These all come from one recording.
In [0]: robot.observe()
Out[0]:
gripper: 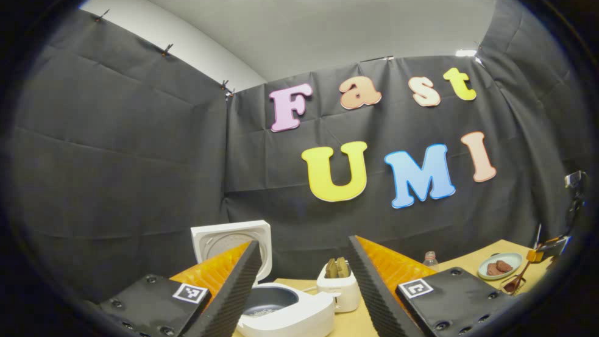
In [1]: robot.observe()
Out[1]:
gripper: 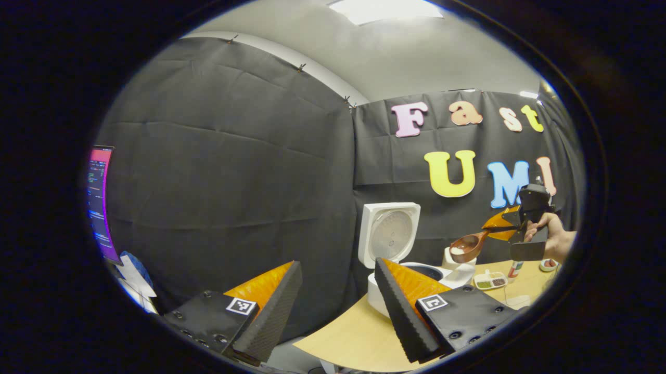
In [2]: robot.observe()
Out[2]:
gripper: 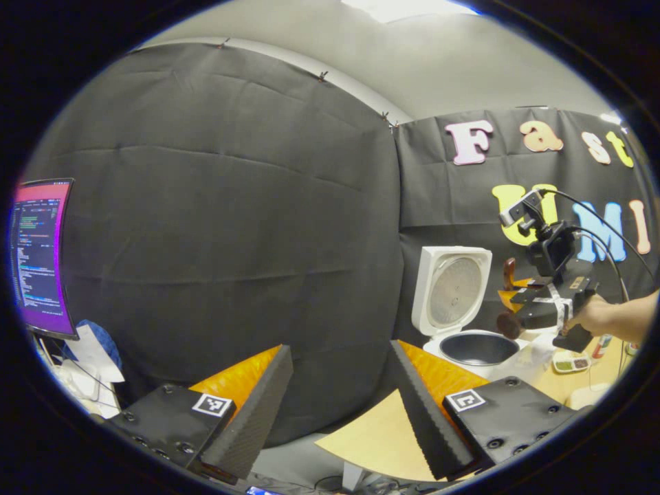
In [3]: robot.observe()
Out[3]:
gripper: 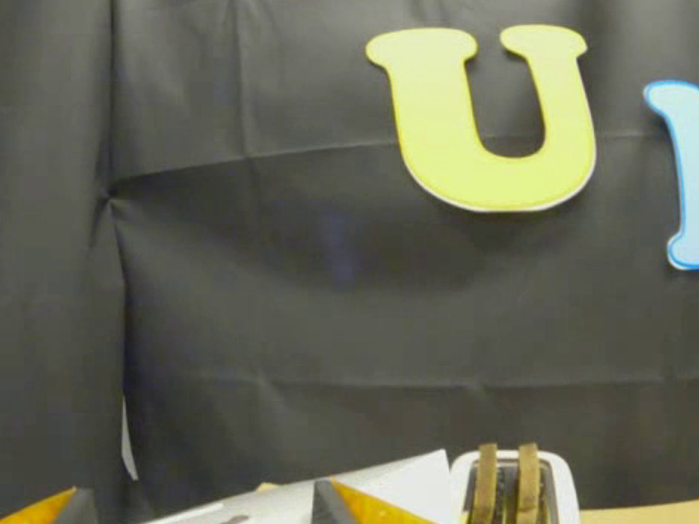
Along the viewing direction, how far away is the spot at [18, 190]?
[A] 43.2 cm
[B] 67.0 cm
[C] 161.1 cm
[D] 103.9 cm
B
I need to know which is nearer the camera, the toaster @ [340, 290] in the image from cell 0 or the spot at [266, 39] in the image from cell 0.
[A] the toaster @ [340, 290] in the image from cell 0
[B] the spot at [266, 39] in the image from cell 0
A
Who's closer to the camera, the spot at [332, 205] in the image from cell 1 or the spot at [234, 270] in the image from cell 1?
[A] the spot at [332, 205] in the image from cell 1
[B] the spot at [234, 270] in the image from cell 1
B
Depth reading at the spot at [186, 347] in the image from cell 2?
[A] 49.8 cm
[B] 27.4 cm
A
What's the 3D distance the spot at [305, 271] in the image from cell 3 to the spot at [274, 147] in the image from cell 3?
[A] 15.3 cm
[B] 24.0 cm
B
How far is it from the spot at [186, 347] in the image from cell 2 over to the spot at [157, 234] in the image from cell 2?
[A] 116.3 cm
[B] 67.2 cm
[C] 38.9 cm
C
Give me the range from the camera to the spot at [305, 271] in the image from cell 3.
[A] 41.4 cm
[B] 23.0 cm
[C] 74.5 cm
C
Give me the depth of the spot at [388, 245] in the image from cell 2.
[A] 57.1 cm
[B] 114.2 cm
B
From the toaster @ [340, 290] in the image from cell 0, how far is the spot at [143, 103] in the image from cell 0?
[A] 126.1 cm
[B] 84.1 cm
A
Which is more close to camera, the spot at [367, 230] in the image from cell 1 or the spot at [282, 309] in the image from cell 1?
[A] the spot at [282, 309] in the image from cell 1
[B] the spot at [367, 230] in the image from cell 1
A
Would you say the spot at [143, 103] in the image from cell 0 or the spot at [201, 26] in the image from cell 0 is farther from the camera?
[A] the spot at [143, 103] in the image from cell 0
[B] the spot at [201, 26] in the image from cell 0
B
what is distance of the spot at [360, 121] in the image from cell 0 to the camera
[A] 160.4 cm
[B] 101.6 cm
B
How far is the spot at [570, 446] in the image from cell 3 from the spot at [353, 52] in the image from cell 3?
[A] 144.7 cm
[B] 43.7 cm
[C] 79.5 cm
C
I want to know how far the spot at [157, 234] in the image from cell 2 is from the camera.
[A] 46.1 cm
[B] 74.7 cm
A
